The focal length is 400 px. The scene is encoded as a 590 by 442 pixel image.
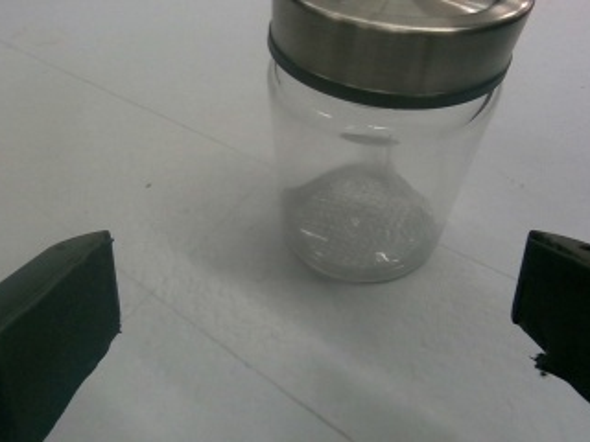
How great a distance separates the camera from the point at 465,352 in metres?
0.155

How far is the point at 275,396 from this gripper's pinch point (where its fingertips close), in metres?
0.068

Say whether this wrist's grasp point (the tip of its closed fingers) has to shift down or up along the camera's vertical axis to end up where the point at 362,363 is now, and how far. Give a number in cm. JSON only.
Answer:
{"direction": "down", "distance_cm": 4.8}

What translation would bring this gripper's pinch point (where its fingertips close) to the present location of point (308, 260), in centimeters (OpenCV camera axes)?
(0.2, 1.1, 6.5)

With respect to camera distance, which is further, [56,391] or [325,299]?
[325,299]

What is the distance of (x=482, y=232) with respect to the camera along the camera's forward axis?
0.189 meters

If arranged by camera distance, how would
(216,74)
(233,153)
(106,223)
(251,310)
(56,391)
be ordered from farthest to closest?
(216,74) → (233,153) → (106,223) → (251,310) → (56,391)

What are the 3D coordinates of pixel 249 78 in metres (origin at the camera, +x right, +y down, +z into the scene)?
(-0.031, -0.099, 0.276)

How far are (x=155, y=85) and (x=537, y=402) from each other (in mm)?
275

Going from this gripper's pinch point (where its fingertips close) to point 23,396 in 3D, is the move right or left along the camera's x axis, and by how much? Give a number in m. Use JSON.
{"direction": "left", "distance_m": 0.044}

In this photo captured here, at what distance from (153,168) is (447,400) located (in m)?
0.182

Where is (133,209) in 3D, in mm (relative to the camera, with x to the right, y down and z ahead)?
(-84, -6, 205)

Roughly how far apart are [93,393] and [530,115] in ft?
0.872

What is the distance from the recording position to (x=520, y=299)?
0.296ft

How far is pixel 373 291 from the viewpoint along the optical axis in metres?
0.172

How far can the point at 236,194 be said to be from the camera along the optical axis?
0.209 metres

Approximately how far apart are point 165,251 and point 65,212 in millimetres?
64

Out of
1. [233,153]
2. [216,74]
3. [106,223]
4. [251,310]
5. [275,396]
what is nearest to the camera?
[275,396]

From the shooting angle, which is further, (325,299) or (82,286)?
(325,299)

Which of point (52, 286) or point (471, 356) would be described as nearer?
point (52, 286)

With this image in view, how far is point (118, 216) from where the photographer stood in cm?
20.2

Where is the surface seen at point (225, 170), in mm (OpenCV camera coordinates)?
(-38, -28, 220)

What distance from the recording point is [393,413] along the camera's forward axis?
14.2 cm

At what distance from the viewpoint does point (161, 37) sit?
0.319 meters

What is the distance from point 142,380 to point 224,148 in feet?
0.434

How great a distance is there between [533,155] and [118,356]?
0.226m

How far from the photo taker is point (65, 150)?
9.29 inches
